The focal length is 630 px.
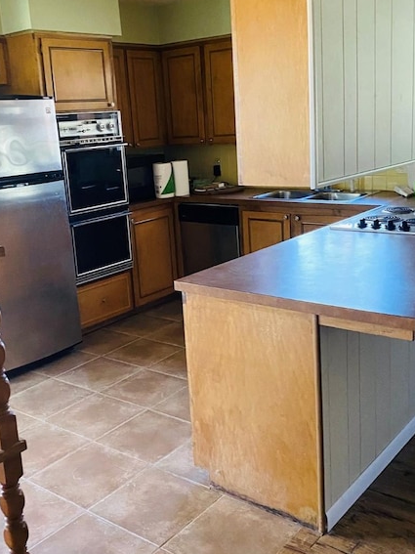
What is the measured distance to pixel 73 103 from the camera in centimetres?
432

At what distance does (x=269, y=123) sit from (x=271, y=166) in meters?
0.14

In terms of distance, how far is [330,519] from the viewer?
91.5 inches

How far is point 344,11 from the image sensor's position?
6.61ft

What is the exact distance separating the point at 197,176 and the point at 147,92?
871 millimetres

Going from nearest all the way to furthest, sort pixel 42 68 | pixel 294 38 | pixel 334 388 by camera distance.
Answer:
pixel 294 38 → pixel 334 388 → pixel 42 68

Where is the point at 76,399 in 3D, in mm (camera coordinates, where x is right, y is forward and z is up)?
(-738, 3562, -687)

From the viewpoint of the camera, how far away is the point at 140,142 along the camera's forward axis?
516cm

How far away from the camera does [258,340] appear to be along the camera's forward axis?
2.30 meters

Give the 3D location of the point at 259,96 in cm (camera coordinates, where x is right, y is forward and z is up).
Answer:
(17, 205, 59)

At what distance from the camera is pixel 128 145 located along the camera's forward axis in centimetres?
486

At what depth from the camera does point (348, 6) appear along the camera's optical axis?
2033 mm

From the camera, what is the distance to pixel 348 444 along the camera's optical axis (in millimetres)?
2401

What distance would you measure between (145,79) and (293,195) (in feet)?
5.14

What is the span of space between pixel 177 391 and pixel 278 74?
2.08m

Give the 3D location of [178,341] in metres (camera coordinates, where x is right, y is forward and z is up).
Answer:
(-0.20, 4.36, -0.44)

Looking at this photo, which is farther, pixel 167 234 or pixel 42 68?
pixel 167 234

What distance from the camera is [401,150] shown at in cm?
254

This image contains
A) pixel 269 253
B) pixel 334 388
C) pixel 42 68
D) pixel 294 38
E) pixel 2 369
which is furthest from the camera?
pixel 42 68

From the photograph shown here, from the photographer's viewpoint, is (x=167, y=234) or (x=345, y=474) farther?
(x=167, y=234)

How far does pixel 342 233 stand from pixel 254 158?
3.75 ft

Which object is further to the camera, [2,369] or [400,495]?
[400,495]

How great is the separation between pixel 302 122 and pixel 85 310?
9.46 ft
